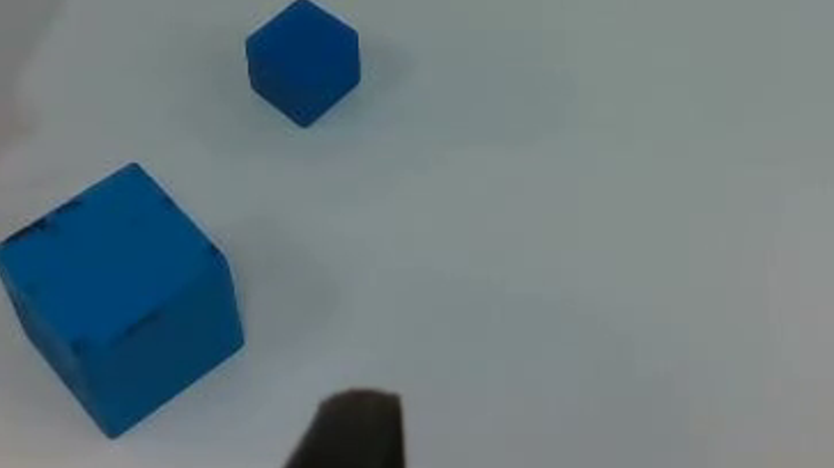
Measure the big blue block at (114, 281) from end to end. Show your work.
True span ~ 6.7 cm
Endpoints: (60, 206), (189, 385)
Span in pixels = sqrt((189 - 60)**2 + (385 - 206)**2) = 221 px
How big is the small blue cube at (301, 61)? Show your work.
True span ~ 4.0 cm
Endpoints: (264, 99), (341, 22)
Span in pixels = sqrt((341 - 264)**2 + (99 - 22)**2) = 109 px
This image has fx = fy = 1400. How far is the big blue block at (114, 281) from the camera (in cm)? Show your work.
Depth = focal length * true span / span in pixels = 1400 * 6.7 / 221 = 42.4 cm
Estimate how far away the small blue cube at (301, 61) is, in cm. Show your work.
Depth = focal length * true span / span in pixels = 1400 * 4.0 / 109 = 51.4 cm
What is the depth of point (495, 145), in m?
0.49
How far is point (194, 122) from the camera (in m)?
0.50
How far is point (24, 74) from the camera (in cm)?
51.2
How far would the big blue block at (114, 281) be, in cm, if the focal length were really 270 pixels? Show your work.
Depth = focal length * true span / span in pixels = 270 * 6.7 / 221 = 8.2 cm
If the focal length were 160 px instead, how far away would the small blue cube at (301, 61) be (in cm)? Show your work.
Depth = focal length * true span / span in pixels = 160 * 4.0 / 109 = 5.9 cm
